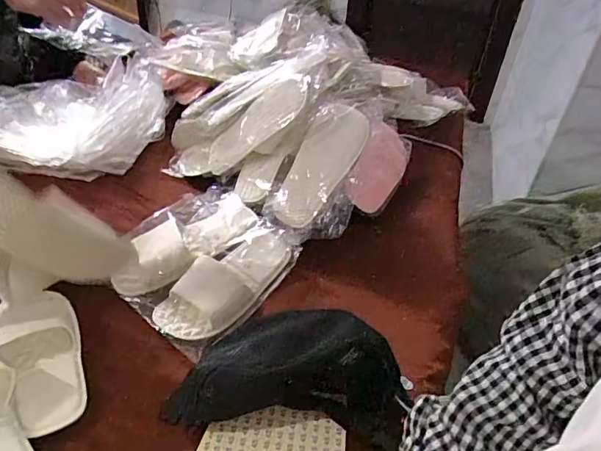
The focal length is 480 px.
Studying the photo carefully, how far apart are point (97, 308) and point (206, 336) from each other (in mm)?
158

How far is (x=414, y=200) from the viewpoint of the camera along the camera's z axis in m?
0.947

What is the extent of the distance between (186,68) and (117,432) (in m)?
0.815

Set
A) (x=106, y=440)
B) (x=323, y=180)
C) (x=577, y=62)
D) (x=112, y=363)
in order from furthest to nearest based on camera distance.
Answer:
(x=577, y=62) → (x=323, y=180) → (x=112, y=363) → (x=106, y=440)

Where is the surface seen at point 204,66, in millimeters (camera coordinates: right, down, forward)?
(-220, -365, 1093)

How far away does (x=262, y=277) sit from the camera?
733 mm

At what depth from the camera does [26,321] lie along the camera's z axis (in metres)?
0.626

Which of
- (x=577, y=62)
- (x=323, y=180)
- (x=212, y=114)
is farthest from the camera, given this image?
(x=577, y=62)

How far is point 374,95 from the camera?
42.47 inches

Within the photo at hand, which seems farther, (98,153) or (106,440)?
(98,153)

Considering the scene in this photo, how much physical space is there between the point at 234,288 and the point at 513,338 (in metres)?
0.405

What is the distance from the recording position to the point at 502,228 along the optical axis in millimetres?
1511

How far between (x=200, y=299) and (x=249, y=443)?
206 millimetres

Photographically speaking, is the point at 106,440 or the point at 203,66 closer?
the point at 106,440

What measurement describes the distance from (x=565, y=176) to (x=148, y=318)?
1488 millimetres

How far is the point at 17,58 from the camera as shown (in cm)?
120.6

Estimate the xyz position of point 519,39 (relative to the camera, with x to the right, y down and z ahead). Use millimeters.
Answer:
(1012, -862, 2205)

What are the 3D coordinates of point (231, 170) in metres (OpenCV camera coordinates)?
(-0.129, -0.102, 0.886)

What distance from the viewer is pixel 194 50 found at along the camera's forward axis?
1.103m

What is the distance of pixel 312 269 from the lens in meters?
0.817

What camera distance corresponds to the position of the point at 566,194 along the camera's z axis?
1554mm

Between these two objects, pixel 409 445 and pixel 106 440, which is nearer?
pixel 409 445

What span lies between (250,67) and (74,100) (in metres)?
0.417
